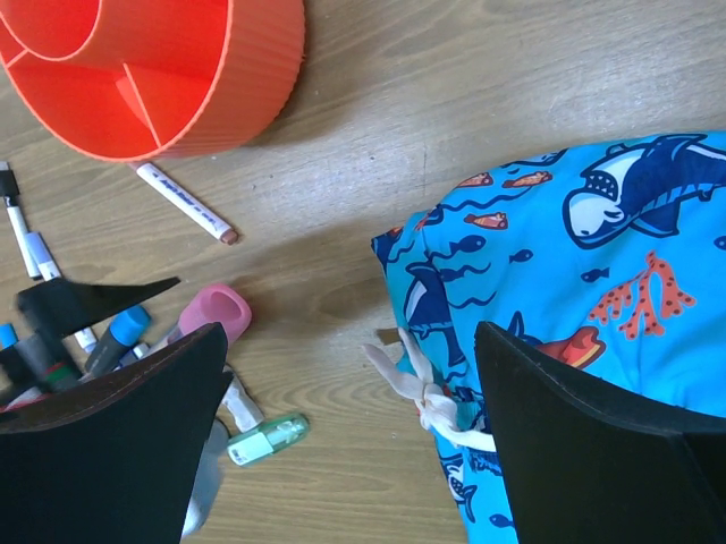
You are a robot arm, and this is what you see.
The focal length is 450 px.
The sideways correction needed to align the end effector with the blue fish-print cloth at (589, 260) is 11 centimetres to the right.
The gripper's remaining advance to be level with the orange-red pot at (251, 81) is 13 centimetres.
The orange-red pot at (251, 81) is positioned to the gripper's left.
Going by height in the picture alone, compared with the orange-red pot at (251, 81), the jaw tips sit lower.
